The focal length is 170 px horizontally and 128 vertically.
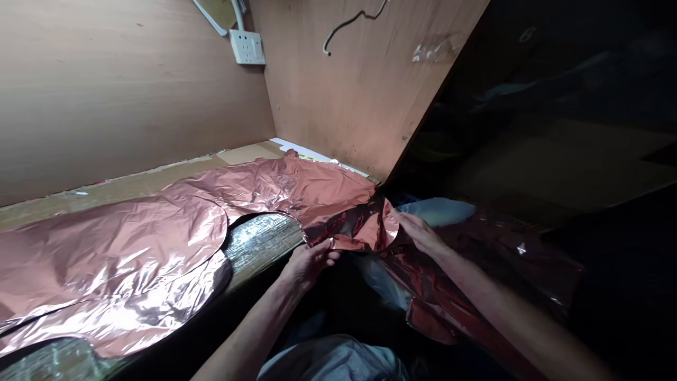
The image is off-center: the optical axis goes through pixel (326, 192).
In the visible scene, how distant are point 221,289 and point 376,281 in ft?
0.957

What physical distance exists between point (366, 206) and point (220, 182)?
43.2 cm

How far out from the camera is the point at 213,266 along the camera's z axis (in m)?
0.306

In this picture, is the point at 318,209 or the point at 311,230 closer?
the point at 311,230

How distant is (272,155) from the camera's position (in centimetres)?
63.7

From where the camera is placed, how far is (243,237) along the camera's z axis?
0.367 m

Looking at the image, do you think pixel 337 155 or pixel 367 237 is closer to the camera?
pixel 367 237

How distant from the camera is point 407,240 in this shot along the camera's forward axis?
1.366 ft

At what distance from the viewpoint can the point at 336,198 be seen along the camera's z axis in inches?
18.09

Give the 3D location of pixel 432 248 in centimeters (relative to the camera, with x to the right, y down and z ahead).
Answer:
(19.9, 14.1, 31.5)

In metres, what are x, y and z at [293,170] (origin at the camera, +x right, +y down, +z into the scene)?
(-0.112, -0.096, 0.564)

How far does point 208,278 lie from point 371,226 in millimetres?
332

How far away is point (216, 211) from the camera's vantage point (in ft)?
1.301

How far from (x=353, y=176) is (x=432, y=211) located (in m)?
0.260

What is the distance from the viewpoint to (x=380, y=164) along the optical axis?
513 millimetres

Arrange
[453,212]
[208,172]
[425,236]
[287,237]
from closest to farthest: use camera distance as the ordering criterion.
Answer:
[425,236], [287,237], [453,212], [208,172]

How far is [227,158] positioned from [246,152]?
0.253 ft

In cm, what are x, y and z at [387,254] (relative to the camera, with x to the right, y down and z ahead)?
(14.3, 19.7, 39.5)

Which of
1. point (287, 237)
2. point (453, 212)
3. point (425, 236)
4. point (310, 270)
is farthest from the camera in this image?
point (453, 212)

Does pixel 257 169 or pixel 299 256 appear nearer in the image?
pixel 299 256

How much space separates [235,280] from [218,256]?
2.72 inches

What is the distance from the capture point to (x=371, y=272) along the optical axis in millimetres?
363

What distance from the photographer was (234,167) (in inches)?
22.08
